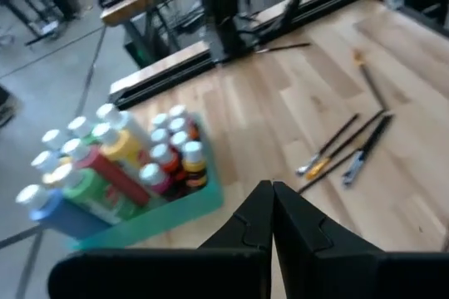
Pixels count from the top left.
* **the white cap at (32,196) breadth (centimeters):** 4
* **spatial distance the white cap at (32,196) to the pink paint bottle at (155,178) (centimeters):** 15
